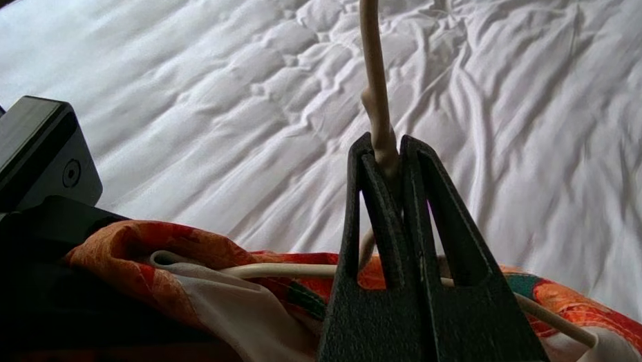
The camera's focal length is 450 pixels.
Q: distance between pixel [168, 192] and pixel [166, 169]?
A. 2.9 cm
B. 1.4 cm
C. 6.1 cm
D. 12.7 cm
A
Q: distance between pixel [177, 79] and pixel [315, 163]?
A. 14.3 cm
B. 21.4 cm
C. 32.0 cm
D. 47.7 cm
B
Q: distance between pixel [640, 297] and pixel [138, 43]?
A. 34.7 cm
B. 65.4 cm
B
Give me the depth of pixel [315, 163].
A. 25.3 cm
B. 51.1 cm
B
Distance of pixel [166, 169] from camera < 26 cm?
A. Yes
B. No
B
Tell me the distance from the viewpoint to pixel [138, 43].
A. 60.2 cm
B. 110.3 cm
A
